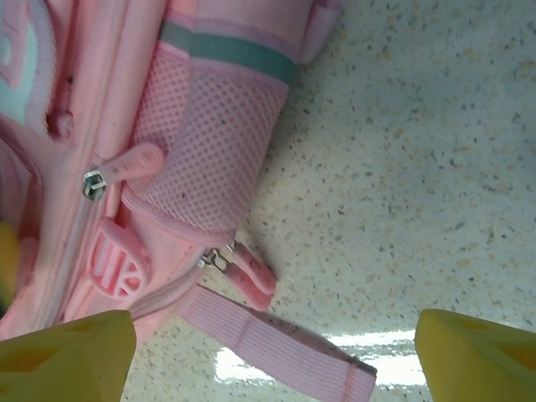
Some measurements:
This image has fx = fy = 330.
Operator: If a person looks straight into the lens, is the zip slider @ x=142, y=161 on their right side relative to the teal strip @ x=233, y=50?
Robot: yes
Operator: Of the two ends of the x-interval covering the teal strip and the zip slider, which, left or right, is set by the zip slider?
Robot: left
